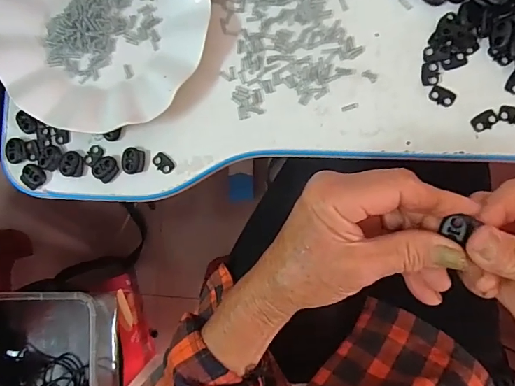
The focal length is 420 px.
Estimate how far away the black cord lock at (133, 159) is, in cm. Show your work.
Edge pixels: (133, 147), (133, 174)
Real span ~ 2.2 cm
Apparent span = 174 - 147 = 27 px
Depth = focal length * real span / apparent span = 420 * 2.2 / 27 = 34.2 cm
